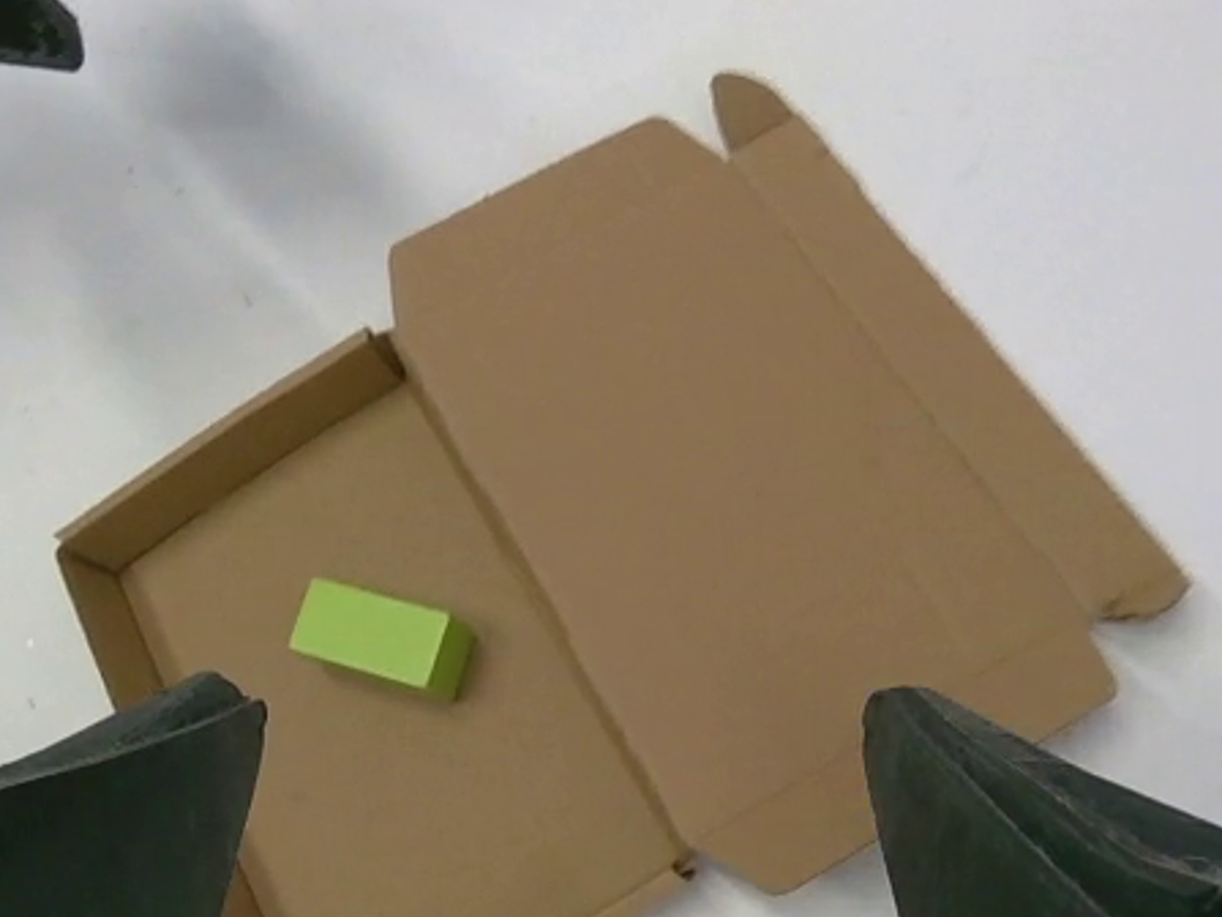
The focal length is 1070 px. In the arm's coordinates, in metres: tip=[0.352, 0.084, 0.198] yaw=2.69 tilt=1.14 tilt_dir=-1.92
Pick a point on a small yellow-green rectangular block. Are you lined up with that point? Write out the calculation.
Small yellow-green rectangular block: pixel (377, 634)
Going straight down, the gripper lands at: (688, 781)
Gap right in the image ≈ -0.096 m
Gap up in the image ≈ 0.046 m
Image right, in the arm's axes = (cos(yaw), sin(yaw)) = (cos(2.69), sin(2.69)) = (-0.900, 0.436)
Image up, in the arm's axes = (-sin(yaw), cos(yaw)) = (-0.436, -0.900)
Move = gap right * image right + gap up * image up = -0.096 * (-0.900, 0.436) + 0.046 * (-0.436, -0.900) = (0.066, -0.083) m
Target = tip + move = (0.352, 0.084) + (0.066, -0.083) = (0.418, 0.001) m
Length of the move = sqrt(0.066^2 + (-0.083)^2) = 0.106 m
Lined up (within 0.02 m)? 0.106 >= 0.02, so no
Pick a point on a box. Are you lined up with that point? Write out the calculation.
Box: pixel (675, 429)
Going straight down, the gripper lands at: (688, 781)
Gap right in the image ≈ -0.003 m
Gap up in the image ≈ 0.107 m
Image right, in the arm's axes = (cos(yaw), sin(yaw)) = (cos(2.69), sin(2.69)) = (-0.900, 0.436)
Image up, in the arm's axes = (-sin(yaw), cos(yaw)) = (-0.436, -0.900)
Move = gap right * image right + gap up * image up = -0.003 * (-0.900, 0.436) + 0.107 * (-0.436, -0.900) = (-0.044, -0.098) m
Target = tip + move = (0.352, 0.084) + (-0.044, -0.098) = (0.308, -0.014) m
Length of the move = sqrt((-0.044)^2 + (-0.098)^2) = 0.107 m
Lined up (within 0.02 m)? 0.107 >= 0.02, so no
